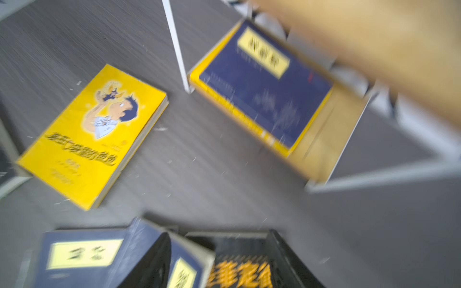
(1) Should I tell a person facing the camera to turn to their left from the navy book @ x=255, y=73 to find the yellow book @ x=79, y=156?
Solution: no
(2) Which direction word would mislead someone about where the yellow book @ x=79, y=156 is relative to the navy book @ x=255, y=73, right or left?
Solution: right
